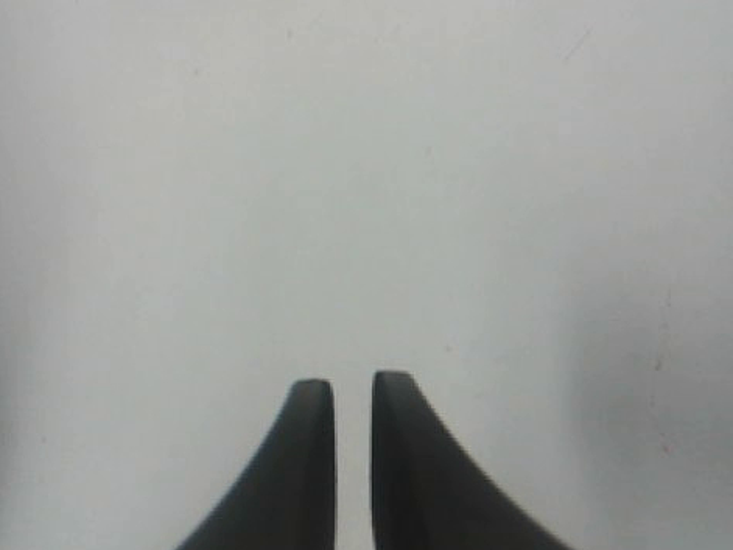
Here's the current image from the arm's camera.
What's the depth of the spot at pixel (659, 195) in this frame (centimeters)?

22.6 centimeters

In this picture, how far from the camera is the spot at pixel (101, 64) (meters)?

0.285 meters

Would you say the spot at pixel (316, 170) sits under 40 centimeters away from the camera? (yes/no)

yes

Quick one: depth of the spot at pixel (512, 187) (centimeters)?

23.7 centimeters

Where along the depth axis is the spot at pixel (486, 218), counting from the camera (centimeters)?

23.7 centimeters

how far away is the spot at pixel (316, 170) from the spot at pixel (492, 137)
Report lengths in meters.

0.057 meters

